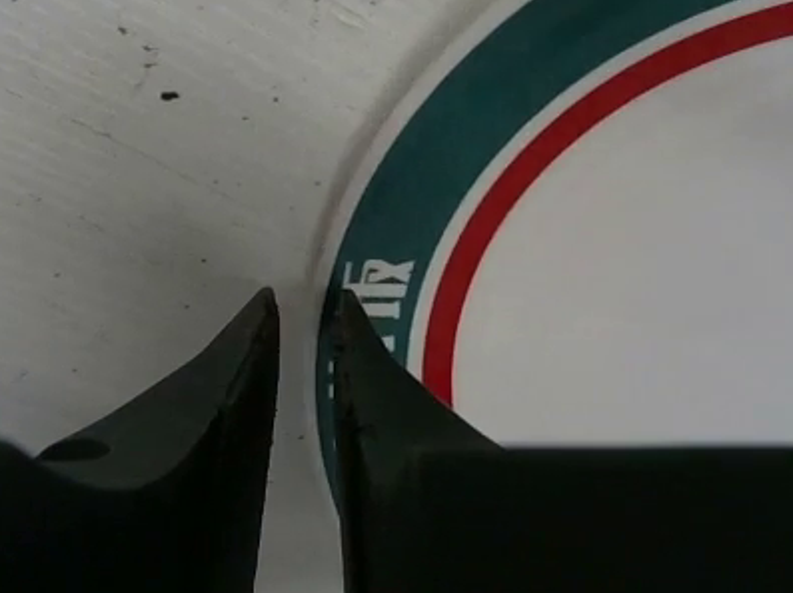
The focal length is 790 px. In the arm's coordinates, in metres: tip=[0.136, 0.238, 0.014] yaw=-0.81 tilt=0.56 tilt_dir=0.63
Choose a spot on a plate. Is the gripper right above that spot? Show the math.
Plate: pixel (668, 210)
Where the gripper would land: (303, 295)
Offset right in the image ≈ 0.072 m
Offset up in the image ≈ 0.017 m
Image right, in the arm's axes = (cos(yaw), sin(yaw)) = (cos(-0.81), sin(-0.81)) = (0.689, -0.724)
Image up, in the arm's axes = (-sin(yaw), cos(yaw)) = (0.724, 0.689)
Move = offset right · image right + offset up · image up = 0.072 · (0.689, -0.724) + 0.017 · (0.724, 0.689) = (0.062, -0.040) m
Target = tip + move = (0.136, 0.238) + (0.062, -0.040) = (0.198, 0.198) m
Distance to move = √(0.062² + (-0.040)²) = 0.074 m
Lined up (within 0.02 m)? 0.074 ≥ 0.02, so no
